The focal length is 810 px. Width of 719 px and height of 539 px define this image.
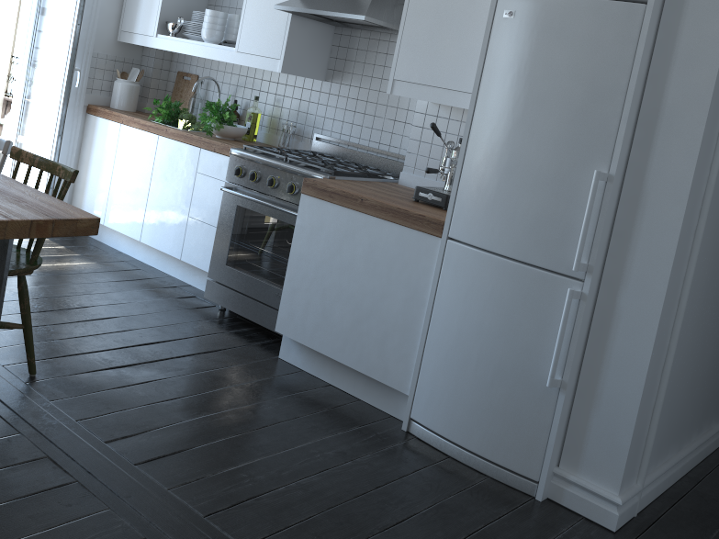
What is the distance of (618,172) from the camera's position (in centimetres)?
283

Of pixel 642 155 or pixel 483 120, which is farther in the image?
pixel 483 120

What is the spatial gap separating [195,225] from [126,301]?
0.64 meters

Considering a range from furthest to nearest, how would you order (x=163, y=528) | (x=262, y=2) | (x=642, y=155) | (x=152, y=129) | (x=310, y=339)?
(x=152, y=129), (x=262, y=2), (x=310, y=339), (x=642, y=155), (x=163, y=528)

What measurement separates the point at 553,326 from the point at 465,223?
1.68 feet

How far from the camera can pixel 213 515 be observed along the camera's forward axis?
2.53 m

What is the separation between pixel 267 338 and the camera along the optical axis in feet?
13.7

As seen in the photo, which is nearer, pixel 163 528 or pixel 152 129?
pixel 163 528

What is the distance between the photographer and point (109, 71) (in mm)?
5331

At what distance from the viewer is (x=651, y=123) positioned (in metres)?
2.80

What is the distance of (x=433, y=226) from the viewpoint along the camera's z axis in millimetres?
3281

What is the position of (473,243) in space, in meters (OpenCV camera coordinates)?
(0.44, -0.10, 3.16)

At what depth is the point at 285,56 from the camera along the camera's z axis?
436 cm

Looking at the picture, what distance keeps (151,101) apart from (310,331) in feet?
8.53

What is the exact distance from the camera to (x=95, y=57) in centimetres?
522

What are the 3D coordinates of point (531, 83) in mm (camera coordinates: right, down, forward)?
(638, -688, 2955)

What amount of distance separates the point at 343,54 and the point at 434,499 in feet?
8.64

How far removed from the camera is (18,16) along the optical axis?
12999 millimetres

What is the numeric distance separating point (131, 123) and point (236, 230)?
1.30 metres

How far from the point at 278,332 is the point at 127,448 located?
4.51 ft

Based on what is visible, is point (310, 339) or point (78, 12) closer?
point (310, 339)

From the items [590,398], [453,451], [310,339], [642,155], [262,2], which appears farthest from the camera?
[262,2]

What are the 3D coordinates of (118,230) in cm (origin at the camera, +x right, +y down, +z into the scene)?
(-153, -25, 512)
